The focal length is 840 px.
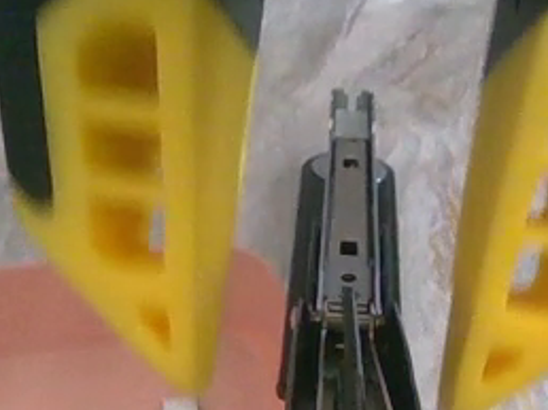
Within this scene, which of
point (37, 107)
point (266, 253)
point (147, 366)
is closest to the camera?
point (37, 107)

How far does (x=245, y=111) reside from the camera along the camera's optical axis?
0.150 m

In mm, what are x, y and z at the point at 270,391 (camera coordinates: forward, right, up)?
(278, -1, -63)

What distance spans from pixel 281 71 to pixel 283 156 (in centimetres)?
5.0

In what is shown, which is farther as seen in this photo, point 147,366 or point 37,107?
point 147,366

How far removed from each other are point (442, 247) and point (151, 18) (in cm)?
22.8

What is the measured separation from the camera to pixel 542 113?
0.103m

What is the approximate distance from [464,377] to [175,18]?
0.205 ft

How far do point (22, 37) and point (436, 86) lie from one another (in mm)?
283

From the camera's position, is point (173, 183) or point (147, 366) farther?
point (147, 366)

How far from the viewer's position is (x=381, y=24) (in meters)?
0.398

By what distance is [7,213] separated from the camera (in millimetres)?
333

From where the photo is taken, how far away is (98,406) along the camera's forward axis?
27.8cm

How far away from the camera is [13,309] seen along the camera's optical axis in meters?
0.278

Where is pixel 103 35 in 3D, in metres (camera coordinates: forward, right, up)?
(0.111, -0.021, 0.021)

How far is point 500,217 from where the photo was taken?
0.108 meters

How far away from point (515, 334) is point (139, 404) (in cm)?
18.9

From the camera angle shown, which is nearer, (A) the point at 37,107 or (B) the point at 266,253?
(A) the point at 37,107

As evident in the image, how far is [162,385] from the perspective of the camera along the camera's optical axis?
28.2cm

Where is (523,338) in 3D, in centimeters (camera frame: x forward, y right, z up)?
(11.4, 3.5, -1.9)

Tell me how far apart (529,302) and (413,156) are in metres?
0.234

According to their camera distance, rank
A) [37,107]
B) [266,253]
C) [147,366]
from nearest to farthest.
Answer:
[37,107], [147,366], [266,253]

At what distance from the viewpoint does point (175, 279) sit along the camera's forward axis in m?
0.119
